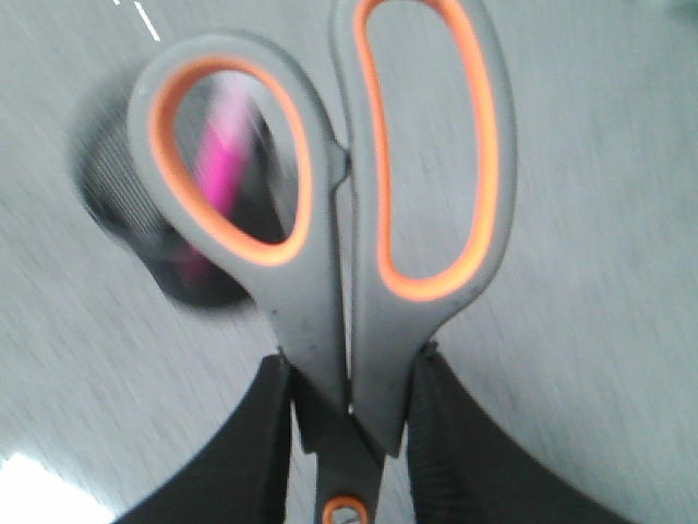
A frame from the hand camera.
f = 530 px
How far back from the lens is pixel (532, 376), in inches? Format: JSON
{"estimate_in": 12.3}
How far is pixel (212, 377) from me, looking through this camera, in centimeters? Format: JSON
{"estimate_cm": 30.0}
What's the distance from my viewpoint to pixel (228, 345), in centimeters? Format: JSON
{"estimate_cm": 30.7}
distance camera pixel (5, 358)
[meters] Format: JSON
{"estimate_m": 0.299}
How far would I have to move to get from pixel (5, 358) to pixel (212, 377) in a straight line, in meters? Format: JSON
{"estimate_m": 0.114}
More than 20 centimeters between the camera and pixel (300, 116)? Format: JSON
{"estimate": false}
